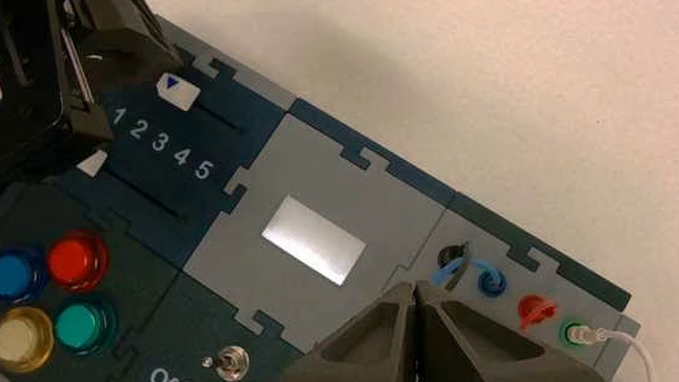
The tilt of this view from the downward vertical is 15 degrees.
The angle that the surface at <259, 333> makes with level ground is 0 degrees.
